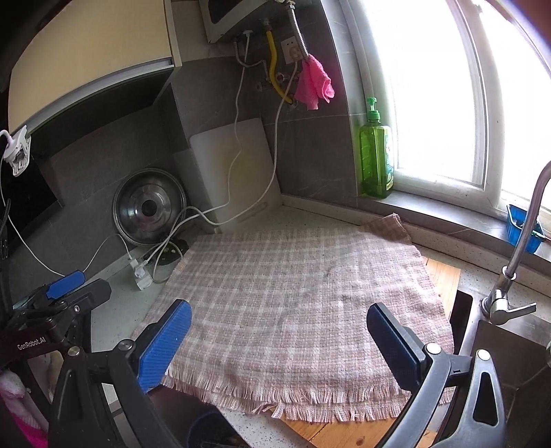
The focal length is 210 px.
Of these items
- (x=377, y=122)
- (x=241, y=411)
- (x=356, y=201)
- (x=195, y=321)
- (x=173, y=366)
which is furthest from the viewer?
(x=356, y=201)

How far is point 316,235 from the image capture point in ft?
1.973

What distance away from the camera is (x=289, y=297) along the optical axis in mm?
429

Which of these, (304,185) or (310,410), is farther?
(304,185)

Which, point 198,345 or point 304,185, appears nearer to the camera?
point 198,345

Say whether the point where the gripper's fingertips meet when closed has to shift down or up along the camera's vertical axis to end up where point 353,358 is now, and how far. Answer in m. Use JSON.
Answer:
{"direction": "down", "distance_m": 0.145}

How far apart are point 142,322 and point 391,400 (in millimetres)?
551

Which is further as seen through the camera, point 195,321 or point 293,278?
point 293,278

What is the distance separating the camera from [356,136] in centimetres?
50.6

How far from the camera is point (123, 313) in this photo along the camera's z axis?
0.478 m

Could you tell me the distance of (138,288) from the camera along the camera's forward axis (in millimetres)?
570

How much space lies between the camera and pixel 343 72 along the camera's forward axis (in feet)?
1.321

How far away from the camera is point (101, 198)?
1.911 ft

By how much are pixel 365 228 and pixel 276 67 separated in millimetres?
549

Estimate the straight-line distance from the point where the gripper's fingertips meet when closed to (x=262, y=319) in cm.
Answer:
29.3

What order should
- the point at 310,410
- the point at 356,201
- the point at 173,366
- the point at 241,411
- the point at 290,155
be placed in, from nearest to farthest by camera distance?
1. the point at 310,410
2. the point at 241,411
3. the point at 173,366
4. the point at 356,201
5. the point at 290,155

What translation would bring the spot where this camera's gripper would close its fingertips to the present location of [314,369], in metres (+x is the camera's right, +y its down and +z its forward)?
(0.053, 0.157, 0.141)

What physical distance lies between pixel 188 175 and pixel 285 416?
736mm

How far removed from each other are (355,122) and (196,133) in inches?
18.29

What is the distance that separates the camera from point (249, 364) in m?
0.302

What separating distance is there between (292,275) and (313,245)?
0.401 feet

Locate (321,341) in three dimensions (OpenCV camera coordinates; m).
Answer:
(0.071, 0.167, 0.314)

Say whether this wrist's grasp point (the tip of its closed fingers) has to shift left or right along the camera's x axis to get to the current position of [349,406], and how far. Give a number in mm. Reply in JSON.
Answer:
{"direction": "right", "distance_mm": 96}

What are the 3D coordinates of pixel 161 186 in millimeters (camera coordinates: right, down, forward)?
(-444, -199, 704)

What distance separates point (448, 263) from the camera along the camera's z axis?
39.1 centimetres

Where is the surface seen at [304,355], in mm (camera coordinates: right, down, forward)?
(42, 184, 300)

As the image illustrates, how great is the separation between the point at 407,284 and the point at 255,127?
661 mm
